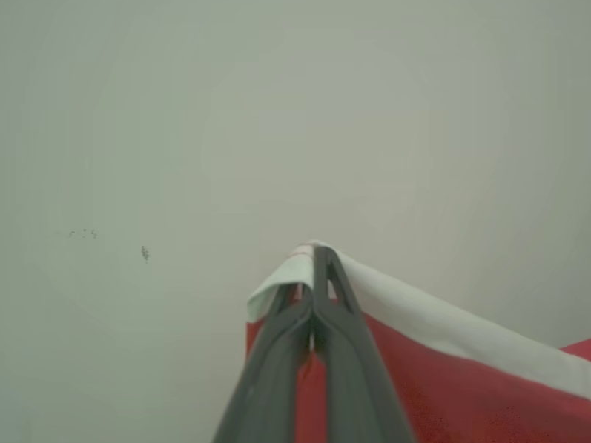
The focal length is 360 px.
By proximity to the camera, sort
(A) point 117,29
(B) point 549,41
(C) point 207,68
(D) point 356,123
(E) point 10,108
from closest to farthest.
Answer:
(E) point 10,108, (A) point 117,29, (C) point 207,68, (D) point 356,123, (B) point 549,41

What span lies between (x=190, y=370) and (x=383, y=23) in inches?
13.94

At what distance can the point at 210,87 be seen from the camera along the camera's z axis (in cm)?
25.6

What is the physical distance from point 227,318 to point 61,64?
196 mm

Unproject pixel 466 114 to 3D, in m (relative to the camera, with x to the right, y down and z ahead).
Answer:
(0.216, -0.135, 0.458)

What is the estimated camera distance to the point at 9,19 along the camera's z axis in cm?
20.4

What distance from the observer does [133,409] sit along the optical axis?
251 millimetres

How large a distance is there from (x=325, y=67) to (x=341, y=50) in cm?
2.3

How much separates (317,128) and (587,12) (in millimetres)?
474

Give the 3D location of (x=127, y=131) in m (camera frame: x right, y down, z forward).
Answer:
(-0.105, -0.057, 0.236)

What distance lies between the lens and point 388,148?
34.2 cm

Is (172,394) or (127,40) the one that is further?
(172,394)

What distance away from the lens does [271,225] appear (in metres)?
0.286

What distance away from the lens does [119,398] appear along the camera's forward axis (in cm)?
24.7

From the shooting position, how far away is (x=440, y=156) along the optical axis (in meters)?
0.453

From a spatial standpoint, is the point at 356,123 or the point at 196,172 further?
the point at 356,123

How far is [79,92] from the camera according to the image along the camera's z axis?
0.222m

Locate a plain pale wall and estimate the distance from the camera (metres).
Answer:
[53, 115], 0.217 metres
